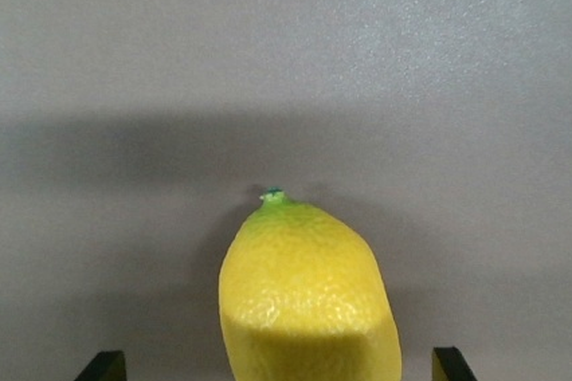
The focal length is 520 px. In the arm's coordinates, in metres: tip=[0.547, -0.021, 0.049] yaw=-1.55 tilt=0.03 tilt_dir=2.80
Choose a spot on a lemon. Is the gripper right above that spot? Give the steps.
Lemon: at (309, 318)
Where the gripper would land: (280, 356)
Offset right in the picture ≈ 0.009 m
Offset up in the picture ≈ 0.013 m
Picture right, in the arm's axes = (cos(yaw), sin(yaw)) = (cos(-1.55), sin(-1.55)) = (0.021, -1.000)
Picture up, in the arm's axes = (-sin(yaw), cos(yaw)) = (1.000, 0.021)
Move = offset right · picture right + offset up · picture up = 0.009 · (0.021, -1.000) + 0.013 · (1.000, 0.021) = (0.013, -0.009) m
New position = tip + move = (0.547, -0.021) + (0.013, -0.009) = (0.560, -0.030) m
Length of the move = √(0.013² + (-0.009)²) = 0.016 m
Lined up (within 0.02 m)? 0.016 < 0.02, so yes
